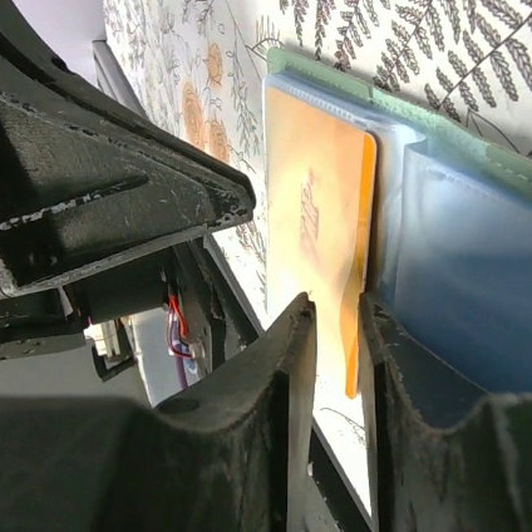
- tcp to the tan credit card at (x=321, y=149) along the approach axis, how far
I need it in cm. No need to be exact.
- 3 cm
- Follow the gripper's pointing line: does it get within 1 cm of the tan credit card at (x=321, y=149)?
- No
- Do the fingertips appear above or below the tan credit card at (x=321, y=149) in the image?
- Below
